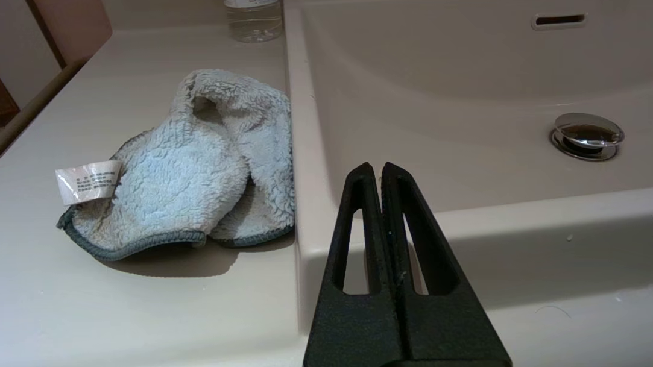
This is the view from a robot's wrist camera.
Out of the point at (110, 233) and the point at (22, 56), closest to the camera is the point at (110, 233).
In this image, the depth of the point at (156, 164) is roughly 8.2 in.
Between the point at (425, 71) and the point at (326, 231), the lens is nearest to the point at (326, 231).
The distance separating the point at (326, 231) and the point at (22, 56) is roughly 21.4 in.
